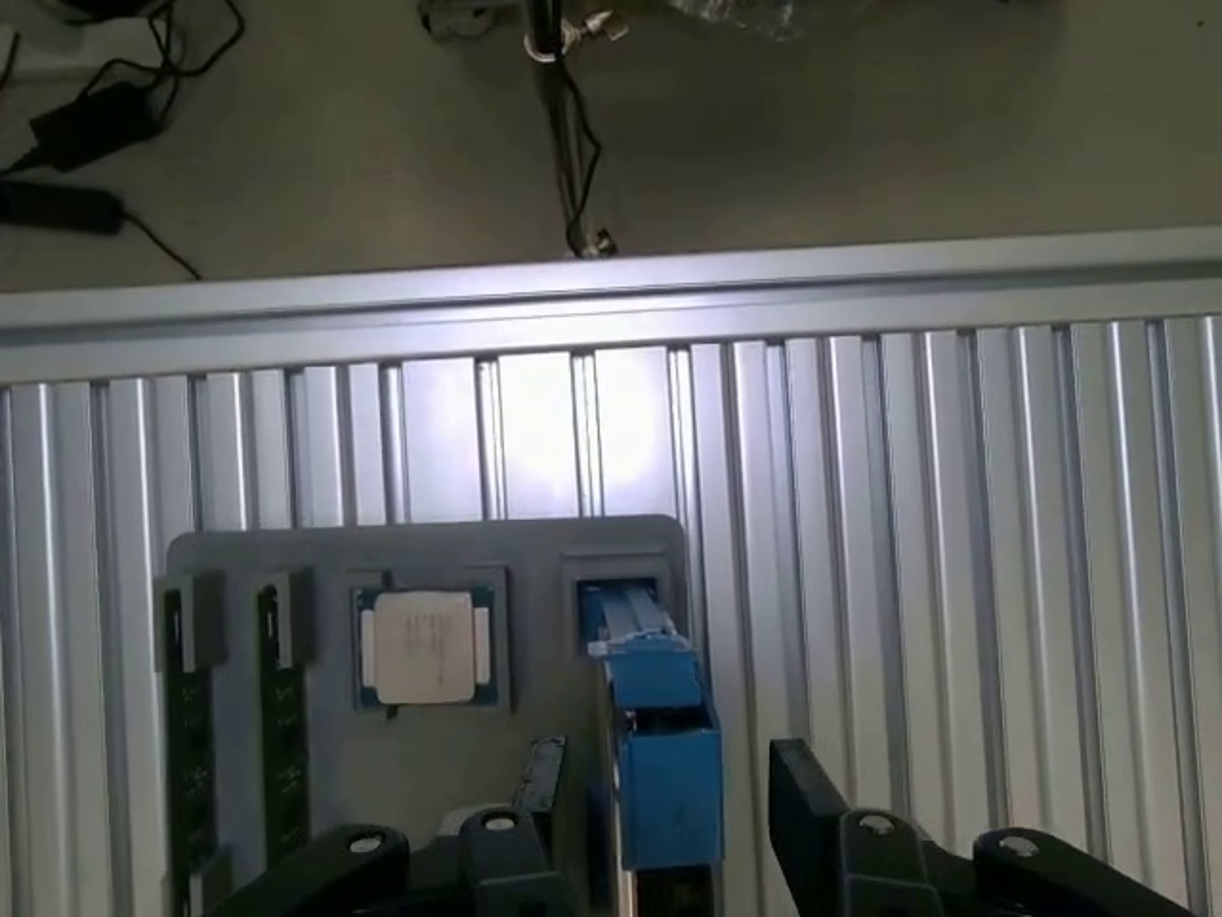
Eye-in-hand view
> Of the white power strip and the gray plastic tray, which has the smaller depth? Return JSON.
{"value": "gray plastic tray"}
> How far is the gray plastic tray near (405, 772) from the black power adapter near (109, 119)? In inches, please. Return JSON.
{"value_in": 50.1}
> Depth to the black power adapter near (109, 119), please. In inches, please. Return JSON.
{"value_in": 44.9}
